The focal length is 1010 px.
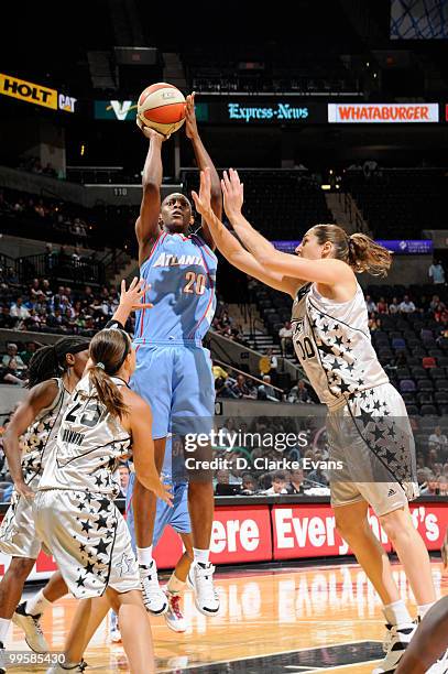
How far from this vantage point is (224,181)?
5883mm

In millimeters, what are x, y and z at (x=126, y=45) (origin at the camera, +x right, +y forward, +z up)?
(-3387, 35000, 10067)

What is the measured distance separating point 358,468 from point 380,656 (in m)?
1.36

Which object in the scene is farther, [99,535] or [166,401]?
[166,401]

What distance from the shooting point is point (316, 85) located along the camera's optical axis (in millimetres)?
33812

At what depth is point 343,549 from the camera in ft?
43.0

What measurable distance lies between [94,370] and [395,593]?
6.66 ft

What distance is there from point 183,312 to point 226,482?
5942 mm

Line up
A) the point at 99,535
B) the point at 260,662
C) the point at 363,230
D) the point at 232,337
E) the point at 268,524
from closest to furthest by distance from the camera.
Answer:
the point at 99,535, the point at 260,662, the point at 268,524, the point at 232,337, the point at 363,230

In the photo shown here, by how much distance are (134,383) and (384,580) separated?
7.35ft

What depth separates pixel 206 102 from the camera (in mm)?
32344

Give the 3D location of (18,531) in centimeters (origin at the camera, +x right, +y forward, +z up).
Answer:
(-127, 624, -120)

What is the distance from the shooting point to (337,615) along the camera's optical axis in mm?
7957

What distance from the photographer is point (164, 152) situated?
33.7 meters

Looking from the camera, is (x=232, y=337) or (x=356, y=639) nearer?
(x=356, y=639)

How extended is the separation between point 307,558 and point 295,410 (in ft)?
19.3

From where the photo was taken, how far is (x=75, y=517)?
15.7 ft

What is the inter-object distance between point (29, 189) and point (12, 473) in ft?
79.8

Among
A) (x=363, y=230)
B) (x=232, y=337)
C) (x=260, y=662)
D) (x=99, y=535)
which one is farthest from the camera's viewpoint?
(x=363, y=230)

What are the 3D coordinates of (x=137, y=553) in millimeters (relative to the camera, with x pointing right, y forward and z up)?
(-571, 6652, -1422)

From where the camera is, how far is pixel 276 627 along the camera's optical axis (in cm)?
743

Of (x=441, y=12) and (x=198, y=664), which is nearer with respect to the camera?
(x=198, y=664)

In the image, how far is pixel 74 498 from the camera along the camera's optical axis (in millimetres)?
4805
